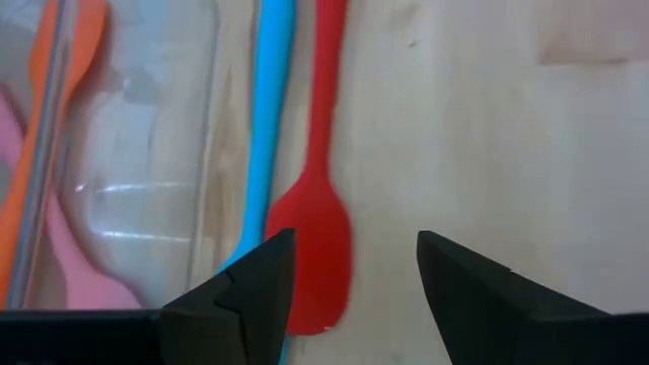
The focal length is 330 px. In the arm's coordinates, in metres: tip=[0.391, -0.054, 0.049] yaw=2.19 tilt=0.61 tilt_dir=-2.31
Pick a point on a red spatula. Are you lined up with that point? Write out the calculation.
Red spatula: pixel (316, 243)
Where the gripper would land if it went straight down: (363, 249)
Error right in the picture ≈ -0.021 m
Error up in the picture ≈ 0.003 m
Picture right, in the arm's axes = (cos(yaw), sin(yaw)) = (cos(2.19), sin(2.19)) = (-0.580, 0.814)
Picture up, in the arm's axes = (-sin(yaw), cos(yaw)) = (-0.814, -0.580)
Move = error right × picture right + error up × picture up = -0.021 × (-0.580, 0.814) + 0.003 × (-0.814, -0.580) = (0.010, -0.019) m
New position = tip + move = (0.391, -0.054) + (0.010, -0.019) = (0.401, -0.073) m
Length of the move = √(0.010² + (-0.019)²) = 0.021 m
Lined up (within 0.02 m)? 0.021 ≥ 0.02, so no
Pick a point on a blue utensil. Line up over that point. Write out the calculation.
Blue utensil: pixel (266, 132)
Where the gripper would land if it went straight down: (363, 249)
Error right in the picture ≈ -0.045 m
Error up in the picture ≈ 0.056 m
Picture right, in the arm's axes = (cos(yaw), sin(yaw)) = (cos(2.19), sin(2.19)) = (-0.580, 0.814)
Picture up, in the arm's axes = (-sin(yaw), cos(yaw)) = (-0.814, -0.580)
Move = error right × picture right + error up × picture up = -0.045 × (-0.580, 0.814) + 0.056 × (-0.814, -0.580) = (-0.019, -0.069) m
New position = tip + move = (0.391, -0.054) + (-0.019, -0.069) = (0.372, -0.123) m
Length of the move = √((-0.019)² + (-0.069)²) = 0.072 m
Lined up already (within 0.02 m)? 0.072 ≥ 0.02, so no
